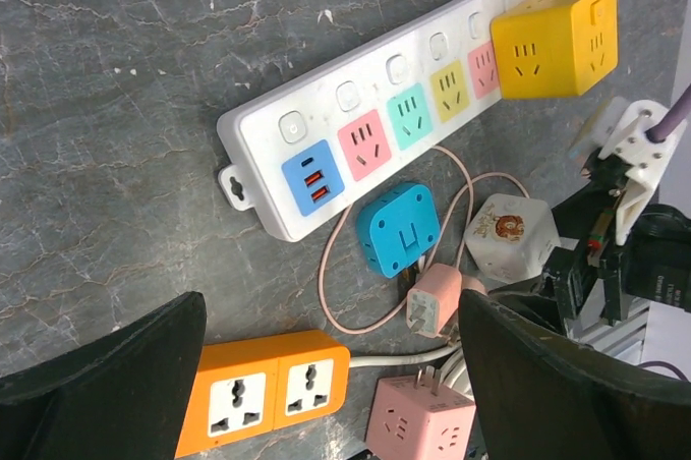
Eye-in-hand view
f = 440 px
Panning which way, right or left, would bring the yellow cube adapter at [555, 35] through the centre of the view before it exits?
right
A scanner reads this picture one horizontal line at a time, beginning with the bottom line. Which of the white power strip or the yellow cube adapter does it reach first?
the white power strip
If a scanner read the photo column by column starting from the left, which would it reach first: the white power strip or the yellow cube adapter?
the white power strip
